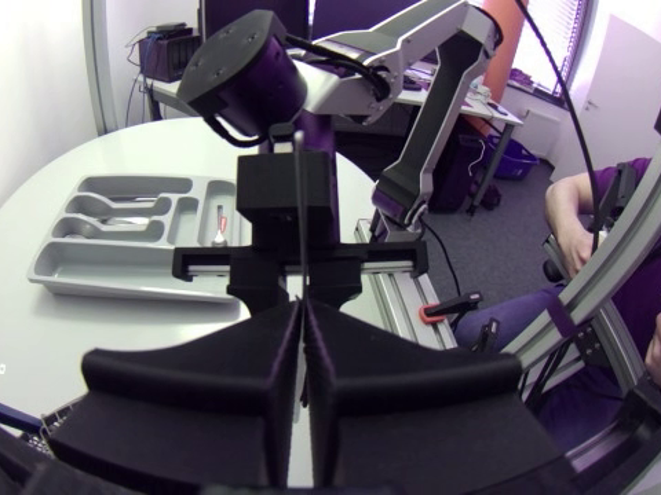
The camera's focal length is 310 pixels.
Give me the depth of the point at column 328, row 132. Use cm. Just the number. 20.3
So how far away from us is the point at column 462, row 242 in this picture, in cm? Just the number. 175.8
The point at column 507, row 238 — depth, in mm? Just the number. 1873
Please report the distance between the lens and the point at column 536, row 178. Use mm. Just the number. 2695
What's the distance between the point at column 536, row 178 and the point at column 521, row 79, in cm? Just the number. 102.1
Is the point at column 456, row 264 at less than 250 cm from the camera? Yes
